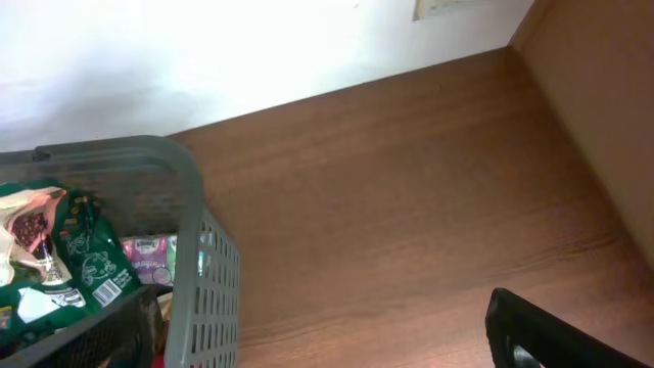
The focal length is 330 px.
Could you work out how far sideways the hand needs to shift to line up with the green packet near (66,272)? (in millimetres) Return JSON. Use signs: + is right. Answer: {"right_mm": -292}
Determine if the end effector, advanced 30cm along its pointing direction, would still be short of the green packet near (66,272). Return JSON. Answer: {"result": false}
